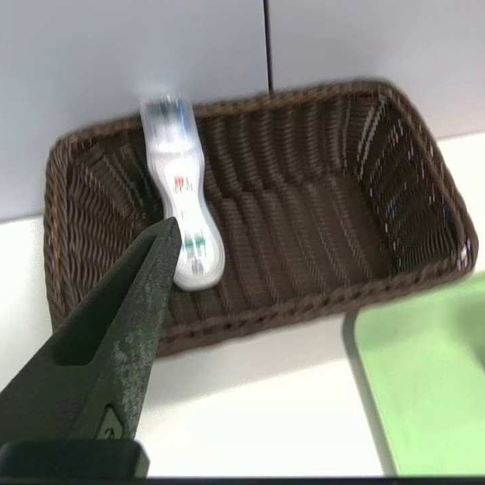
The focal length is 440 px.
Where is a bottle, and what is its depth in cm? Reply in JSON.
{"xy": [178, 189], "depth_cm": 33.7}
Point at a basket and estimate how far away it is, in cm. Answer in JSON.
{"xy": [304, 202], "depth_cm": 43.3}
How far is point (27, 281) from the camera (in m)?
0.403
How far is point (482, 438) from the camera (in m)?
0.339
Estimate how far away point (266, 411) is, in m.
0.349
